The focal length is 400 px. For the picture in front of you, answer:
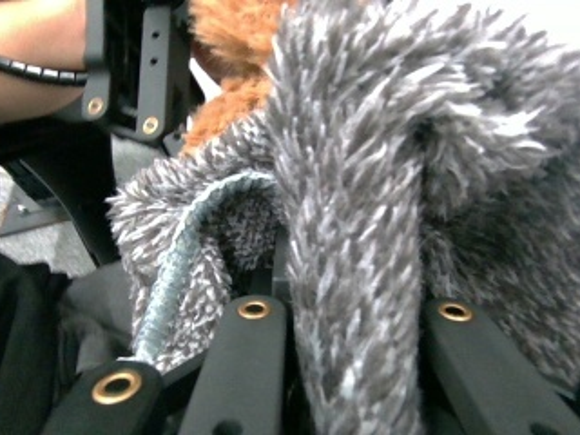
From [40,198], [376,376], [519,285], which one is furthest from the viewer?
[40,198]

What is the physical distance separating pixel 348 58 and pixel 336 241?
3.3 cm

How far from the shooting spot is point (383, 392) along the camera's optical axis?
64 mm

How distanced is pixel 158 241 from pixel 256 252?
0.083 ft

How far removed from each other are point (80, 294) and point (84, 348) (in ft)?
0.274

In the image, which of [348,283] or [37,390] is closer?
[348,283]

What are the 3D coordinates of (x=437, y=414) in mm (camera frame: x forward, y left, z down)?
(67, -25, 34)

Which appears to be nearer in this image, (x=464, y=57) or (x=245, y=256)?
(x=464, y=57)

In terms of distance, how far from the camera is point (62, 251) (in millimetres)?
1237

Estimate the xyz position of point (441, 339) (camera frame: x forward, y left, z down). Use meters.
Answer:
(0.067, -0.026, 0.021)

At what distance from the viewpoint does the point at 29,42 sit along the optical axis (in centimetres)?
28.6

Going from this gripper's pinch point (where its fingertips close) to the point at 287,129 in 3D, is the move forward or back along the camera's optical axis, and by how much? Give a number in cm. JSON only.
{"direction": "back", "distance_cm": 3.7}

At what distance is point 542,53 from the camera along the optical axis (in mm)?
75

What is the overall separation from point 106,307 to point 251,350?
373 millimetres

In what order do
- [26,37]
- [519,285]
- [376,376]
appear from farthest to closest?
[26,37], [519,285], [376,376]

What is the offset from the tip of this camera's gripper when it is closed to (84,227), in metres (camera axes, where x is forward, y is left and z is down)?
(0.425, 0.290, 0.007)

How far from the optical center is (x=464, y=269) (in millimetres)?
99

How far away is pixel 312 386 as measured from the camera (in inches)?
2.68

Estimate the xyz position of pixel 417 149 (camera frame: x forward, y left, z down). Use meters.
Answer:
(0.073, -0.024, -0.013)

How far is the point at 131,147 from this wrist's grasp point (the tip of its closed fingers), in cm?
154.7

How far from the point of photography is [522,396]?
0.175 ft

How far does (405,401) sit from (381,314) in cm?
1.4

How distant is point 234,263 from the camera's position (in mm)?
106

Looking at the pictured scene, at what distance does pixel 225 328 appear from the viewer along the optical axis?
70 mm

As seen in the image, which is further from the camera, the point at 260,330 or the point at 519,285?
the point at 519,285

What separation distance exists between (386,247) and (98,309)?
38.8 cm

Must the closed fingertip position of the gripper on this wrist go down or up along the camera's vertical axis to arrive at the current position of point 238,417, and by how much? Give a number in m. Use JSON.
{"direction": "down", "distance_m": 0.019}
